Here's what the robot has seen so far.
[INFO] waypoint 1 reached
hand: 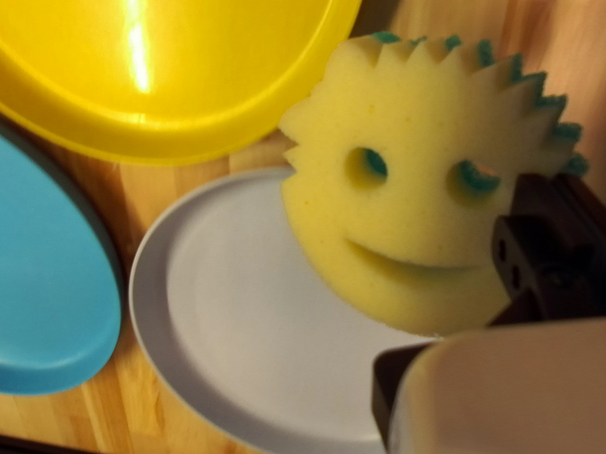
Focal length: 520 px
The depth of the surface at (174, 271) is 35.5 cm.
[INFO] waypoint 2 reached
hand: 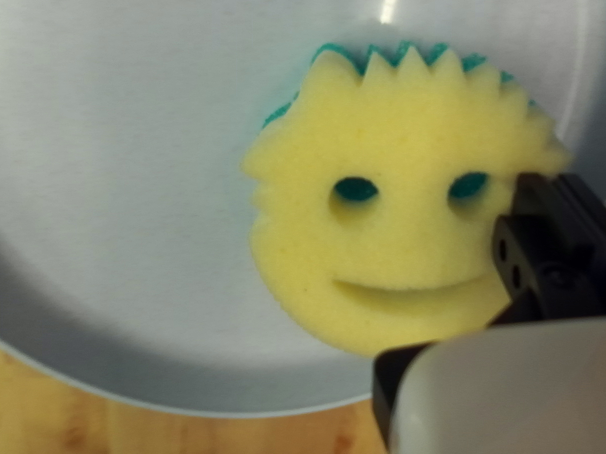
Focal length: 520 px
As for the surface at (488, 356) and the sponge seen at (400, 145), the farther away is the sponge seen at (400, 145).
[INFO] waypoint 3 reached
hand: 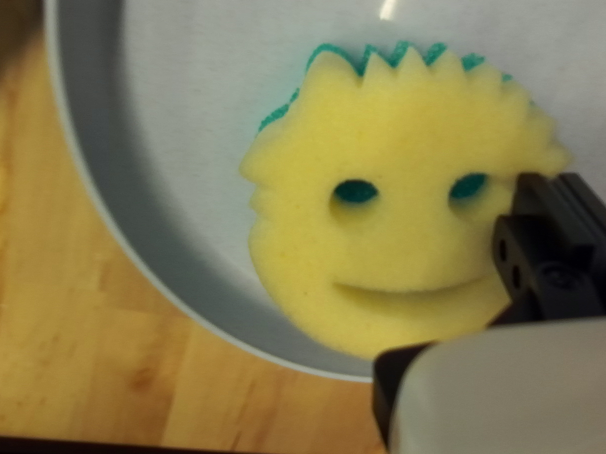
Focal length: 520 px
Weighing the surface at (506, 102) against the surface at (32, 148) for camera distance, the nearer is the surface at (506, 102).
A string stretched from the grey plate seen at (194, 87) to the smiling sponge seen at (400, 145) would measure 7.1 cm.
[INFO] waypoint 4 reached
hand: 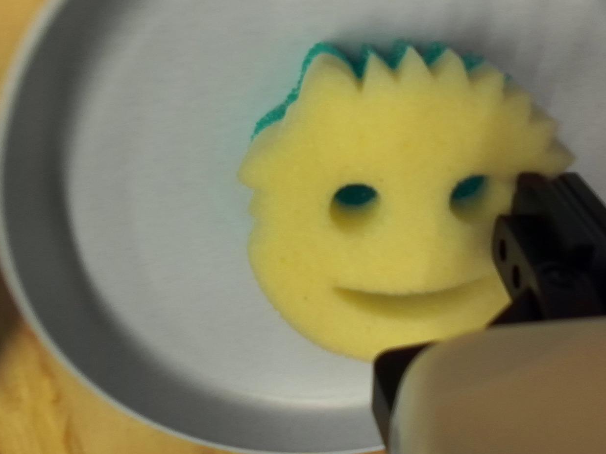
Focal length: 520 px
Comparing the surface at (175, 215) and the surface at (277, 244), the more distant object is the surface at (175, 215).
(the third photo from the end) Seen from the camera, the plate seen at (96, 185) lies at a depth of 18.5 cm.
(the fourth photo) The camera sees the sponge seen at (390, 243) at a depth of 15.6 cm.
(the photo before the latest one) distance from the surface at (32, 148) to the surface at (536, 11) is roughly 17.5 cm
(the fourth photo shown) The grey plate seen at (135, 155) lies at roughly 17.6 cm from the camera.
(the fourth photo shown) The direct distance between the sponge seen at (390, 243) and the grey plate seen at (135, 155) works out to 8.9 cm.
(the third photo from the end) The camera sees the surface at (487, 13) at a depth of 17.0 cm.
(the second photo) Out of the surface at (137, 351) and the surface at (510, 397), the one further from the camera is the surface at (137, 351).
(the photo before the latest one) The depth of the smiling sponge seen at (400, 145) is 14.3 cm.
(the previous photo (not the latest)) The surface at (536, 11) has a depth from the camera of 17.1 cm.
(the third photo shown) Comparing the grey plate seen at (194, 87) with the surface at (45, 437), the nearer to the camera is the grey plate seen at (194, 87).
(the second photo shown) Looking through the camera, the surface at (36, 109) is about 17.2 cm away.
